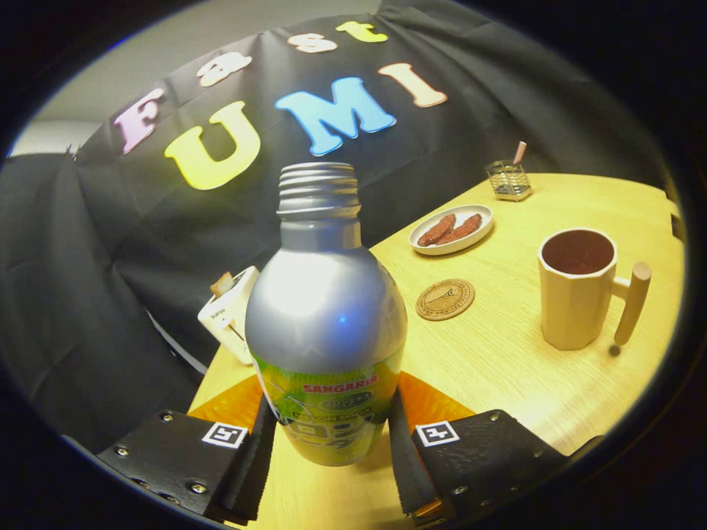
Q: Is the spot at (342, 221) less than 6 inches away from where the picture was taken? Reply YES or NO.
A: YES
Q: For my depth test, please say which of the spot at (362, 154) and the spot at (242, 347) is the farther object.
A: spot at (362, 154)
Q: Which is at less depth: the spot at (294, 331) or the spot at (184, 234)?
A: spot at (294, 331)
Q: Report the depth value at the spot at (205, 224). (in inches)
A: 24.0
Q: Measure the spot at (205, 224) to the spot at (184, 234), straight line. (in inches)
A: 3.2
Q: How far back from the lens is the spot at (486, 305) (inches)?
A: 10.5
